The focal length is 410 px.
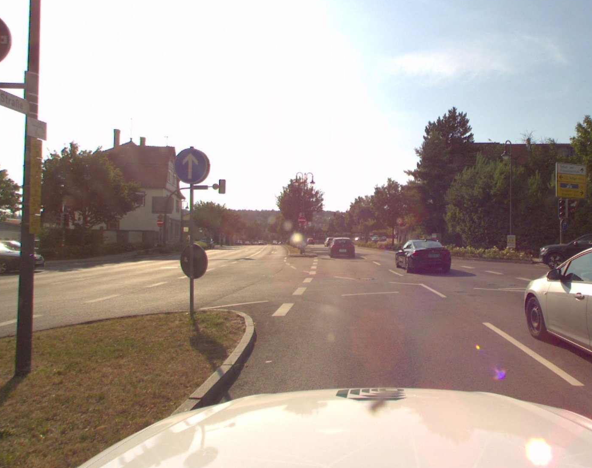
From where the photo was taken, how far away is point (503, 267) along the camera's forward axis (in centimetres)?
1837

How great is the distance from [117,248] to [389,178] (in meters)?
25.5

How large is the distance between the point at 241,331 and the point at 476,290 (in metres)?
7.03

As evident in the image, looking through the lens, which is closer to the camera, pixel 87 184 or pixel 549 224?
pixel 549 224

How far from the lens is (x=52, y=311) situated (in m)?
9.84

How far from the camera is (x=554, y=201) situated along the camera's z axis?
22.5m

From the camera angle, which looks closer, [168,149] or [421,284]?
[421,284]

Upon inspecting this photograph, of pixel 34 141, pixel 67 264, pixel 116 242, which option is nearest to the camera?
pixel 34 141

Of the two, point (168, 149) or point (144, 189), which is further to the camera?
point (168, 149)

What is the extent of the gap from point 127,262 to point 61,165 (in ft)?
38.8

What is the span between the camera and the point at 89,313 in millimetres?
9270

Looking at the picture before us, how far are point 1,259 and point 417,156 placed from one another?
33494mm

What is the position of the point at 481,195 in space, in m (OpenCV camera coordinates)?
(12.67, -2.60, 26.45)

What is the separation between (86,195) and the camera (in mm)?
34860

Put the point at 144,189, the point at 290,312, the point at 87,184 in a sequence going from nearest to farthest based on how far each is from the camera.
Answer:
1. the point at 290,312
2. the point at 87,184
3. the point at 144,189

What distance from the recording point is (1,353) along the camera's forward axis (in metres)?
5.78

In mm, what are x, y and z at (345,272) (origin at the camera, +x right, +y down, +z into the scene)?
(2198, 1600, 17397)

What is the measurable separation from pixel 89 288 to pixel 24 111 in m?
10.2

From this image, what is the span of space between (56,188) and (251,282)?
26.7m

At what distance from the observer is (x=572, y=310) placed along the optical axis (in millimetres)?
4444

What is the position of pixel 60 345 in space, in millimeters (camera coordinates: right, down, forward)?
(-3035, 1450, 6109)

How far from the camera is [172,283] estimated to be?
15.0 m

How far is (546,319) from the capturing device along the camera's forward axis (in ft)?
17.2
